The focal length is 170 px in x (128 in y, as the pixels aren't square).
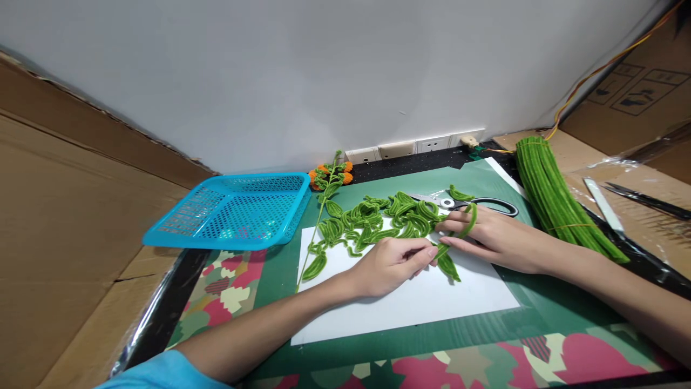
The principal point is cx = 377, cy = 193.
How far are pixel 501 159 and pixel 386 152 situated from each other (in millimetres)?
268

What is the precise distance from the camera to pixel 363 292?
207 mm

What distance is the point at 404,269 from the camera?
0.21 meters

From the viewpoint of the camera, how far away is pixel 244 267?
0.31 metres

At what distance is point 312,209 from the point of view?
0.38 m

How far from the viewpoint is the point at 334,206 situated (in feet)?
1.18

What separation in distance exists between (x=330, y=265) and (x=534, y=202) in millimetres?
372

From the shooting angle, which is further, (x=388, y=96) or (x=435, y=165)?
(x=435, y=165)

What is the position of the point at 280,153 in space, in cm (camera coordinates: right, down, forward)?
(-22.6, -12.3, 40.4)

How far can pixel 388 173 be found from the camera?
419 mm

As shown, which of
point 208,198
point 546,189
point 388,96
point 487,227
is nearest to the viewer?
point 487,227

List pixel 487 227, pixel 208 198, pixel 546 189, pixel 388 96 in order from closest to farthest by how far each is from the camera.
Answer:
pixel 487 227 → pixel 546 189 → pixel 388 96 → pixel 208 198

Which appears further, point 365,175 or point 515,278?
point 365,175

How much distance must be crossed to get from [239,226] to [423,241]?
0.39 meters

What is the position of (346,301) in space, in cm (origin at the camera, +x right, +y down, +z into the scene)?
(-3.8, 17.4, 20.9)

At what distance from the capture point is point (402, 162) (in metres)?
0.44

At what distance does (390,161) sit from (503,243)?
13.10 inches

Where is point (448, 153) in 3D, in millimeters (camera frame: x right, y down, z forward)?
(182, -133, 440)

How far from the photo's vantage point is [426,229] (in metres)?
0.29

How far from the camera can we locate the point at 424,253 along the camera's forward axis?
22.6cm

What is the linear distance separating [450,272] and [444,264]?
0.01m

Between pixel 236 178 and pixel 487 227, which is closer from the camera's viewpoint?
pixel 487 227

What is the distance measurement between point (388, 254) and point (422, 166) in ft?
0.96
